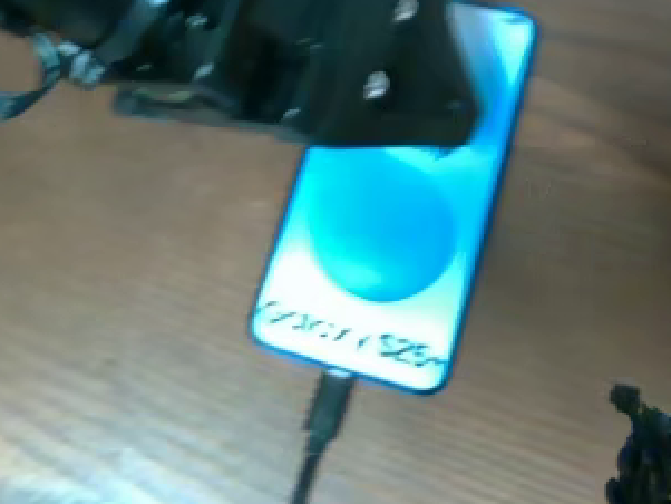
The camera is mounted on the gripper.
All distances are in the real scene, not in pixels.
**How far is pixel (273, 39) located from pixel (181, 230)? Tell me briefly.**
Just about 5.1 in.

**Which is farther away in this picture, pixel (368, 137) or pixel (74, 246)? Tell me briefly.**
Pixel (74, 246), by depth.

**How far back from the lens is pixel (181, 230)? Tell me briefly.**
The camera is 11.3 in from pixel (181, 230).

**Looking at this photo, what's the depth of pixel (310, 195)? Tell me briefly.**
Roughly 11.0 in.

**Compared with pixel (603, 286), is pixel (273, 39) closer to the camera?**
Yep

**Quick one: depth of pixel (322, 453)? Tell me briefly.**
Roughly 10.5 in from the viewpoint.

